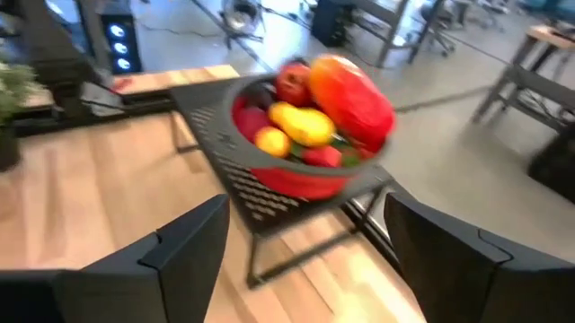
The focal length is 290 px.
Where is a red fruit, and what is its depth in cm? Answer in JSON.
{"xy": [324, 156], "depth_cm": 28.0}
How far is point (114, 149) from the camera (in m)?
0.541
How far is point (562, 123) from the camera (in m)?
2.308
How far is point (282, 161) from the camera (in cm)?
26.9
